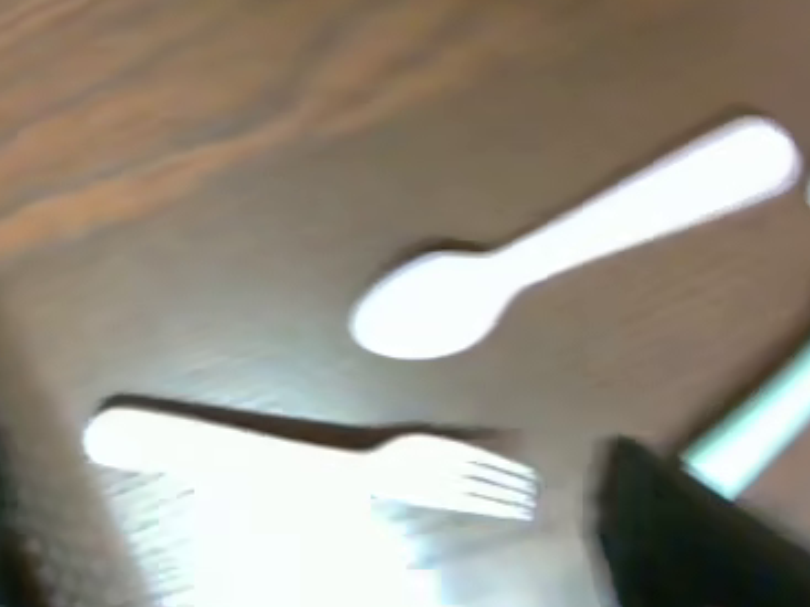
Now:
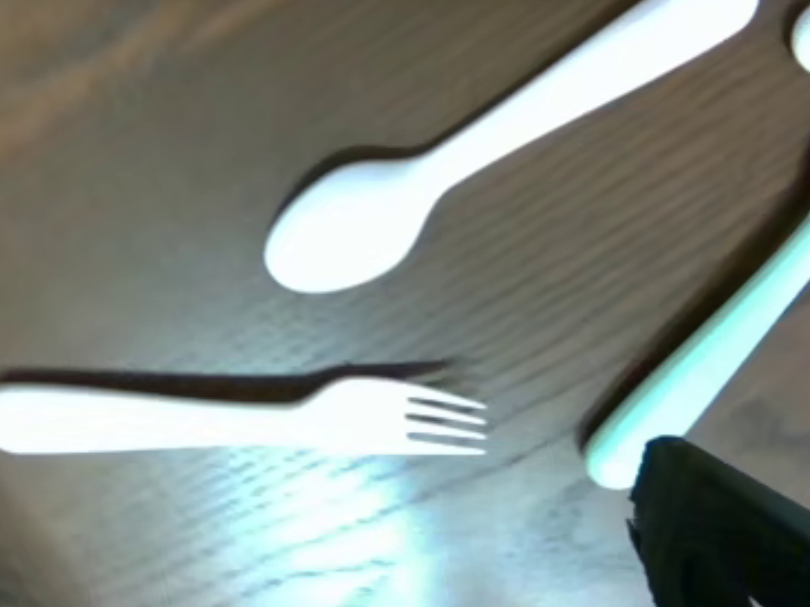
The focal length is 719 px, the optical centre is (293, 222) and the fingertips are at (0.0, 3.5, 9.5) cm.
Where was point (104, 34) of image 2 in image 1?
[247, 120]
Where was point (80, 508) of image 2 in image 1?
[163, 525]
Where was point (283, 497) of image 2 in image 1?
[343, 535]
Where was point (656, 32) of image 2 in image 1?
[702, 171]
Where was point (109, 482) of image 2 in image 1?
[191, 503]
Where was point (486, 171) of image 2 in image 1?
[560, 275]
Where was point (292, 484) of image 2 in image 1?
[353, 523]
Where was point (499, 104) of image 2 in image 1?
[564, 215]
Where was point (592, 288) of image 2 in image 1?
[631, 379]
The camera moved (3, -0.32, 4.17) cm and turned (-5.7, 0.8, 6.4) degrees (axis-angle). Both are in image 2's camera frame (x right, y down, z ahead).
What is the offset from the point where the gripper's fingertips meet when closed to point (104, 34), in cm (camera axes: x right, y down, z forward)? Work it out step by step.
In image 1: (247, 120)
Lens distortion: small
Without the rotation = (247, 120) rotated by (5.7, -0.8, -6.4) degrees = (221, 52)
Disparity in x = 221 - 104 = 117 px
Pixels from centre = 221 - 293 = -72 px
Depth = (focal length * move right - pixels from centre * move ahead) / disparity = (719 * 3 - (-72) * 4.17) / 117 = (2157 - (-300.24)) / 117 = 2457.24 / 117 = 21.0 cm
Right of the camera = (x - centre x) * depth / focal length = (104 - 293) * 21.0 / 719 = -5.5 cm
Down from the camera = (y - centre y) * depth / focal length = (34 - 222) * 21.0 / 719 = -5.5 cm
From the fingertips = (right, down, depth) - fingertips = (-5.5, -5.5, 21.0) - (0.0, 3.5, 9.5) = (-5.5, -9.0, 11.5) cm
Would closing now pinch that exact spot? no
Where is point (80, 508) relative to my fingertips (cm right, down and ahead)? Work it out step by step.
In image 1: (163, 525)
Lens distortion: small
Without the rotation = (163, 525) rotated by (5.7, -0.8, -6.4) degrees = (187, 457)
Disparity in x = 187 - 80 = 107 px
Pixels from centre = 187 - 293 = -106 px
Depth = (focal length * move right - pixels from centre * move ahead) / disparity = (719 * 3 - (-106) * 4.17) / 107 = (2157 - (-442.02)) / 107 = 2599.02 / 107 = 24.3 cm
Right of the camera ≈ -7.3 cm
Down from the camera ≈ 9.8 cm
From the fingertips = (right, down, depth) - fingertips = (-7.3, 9.8, 24.3) - (0.0, 3.5, 9.5) = (-7.3, 6.3, 14.8) cm
Would closing now pinch that exact spot? no
